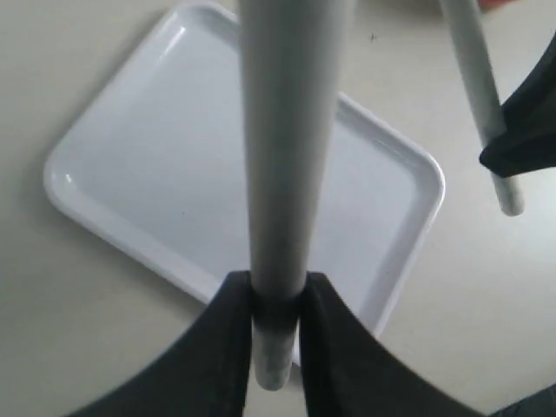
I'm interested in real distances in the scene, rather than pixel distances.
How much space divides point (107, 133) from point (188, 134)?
57 millimetres

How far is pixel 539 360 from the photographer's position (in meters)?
0.352

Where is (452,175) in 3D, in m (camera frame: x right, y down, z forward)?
(0.151, -0.011, 0.369)

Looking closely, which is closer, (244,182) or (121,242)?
(121,242)

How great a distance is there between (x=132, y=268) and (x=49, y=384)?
84 mm

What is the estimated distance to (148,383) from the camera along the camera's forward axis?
66 mm

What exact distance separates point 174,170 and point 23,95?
0.115 meters

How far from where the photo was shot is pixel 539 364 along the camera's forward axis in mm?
351

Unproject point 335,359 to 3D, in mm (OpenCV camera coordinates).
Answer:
(10, 30, 76)

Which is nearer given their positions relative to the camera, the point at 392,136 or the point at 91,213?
the point at 91,213

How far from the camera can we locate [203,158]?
32.1cm

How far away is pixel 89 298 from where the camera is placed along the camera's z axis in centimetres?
28.5

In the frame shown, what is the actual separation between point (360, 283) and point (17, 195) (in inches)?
9.87

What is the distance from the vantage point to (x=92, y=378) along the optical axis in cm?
27.6

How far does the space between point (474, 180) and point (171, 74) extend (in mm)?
268

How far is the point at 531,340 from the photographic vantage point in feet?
1.160

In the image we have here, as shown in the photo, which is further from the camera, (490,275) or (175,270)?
(490,275)

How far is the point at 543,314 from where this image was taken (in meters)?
0.361

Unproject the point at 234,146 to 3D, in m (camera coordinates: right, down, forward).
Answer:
(-0.032, -0.033, 0.329)

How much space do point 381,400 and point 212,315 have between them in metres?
0.040

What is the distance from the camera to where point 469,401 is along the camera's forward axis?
330mm
